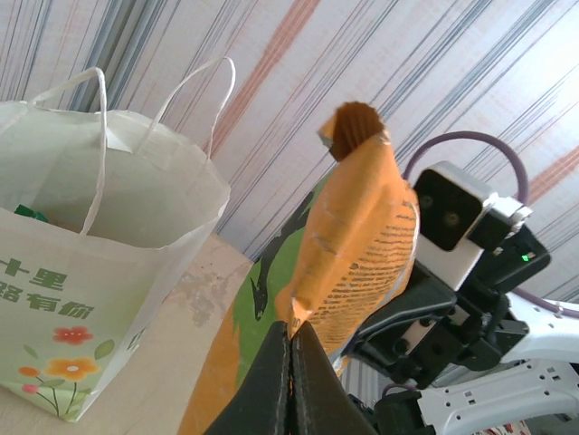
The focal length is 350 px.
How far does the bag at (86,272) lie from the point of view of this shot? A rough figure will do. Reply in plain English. The camera is 24 cm from the bag at (86,272).
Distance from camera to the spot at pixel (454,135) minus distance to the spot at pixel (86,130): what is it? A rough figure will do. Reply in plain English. Roughly 28 cm.
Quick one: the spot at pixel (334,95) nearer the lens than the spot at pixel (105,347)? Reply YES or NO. NO
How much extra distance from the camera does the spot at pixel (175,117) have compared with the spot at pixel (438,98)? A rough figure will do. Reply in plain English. 11 cm more distance.
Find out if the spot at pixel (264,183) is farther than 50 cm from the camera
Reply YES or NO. YES
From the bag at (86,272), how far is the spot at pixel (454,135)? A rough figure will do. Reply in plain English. I'd say 61 cm.
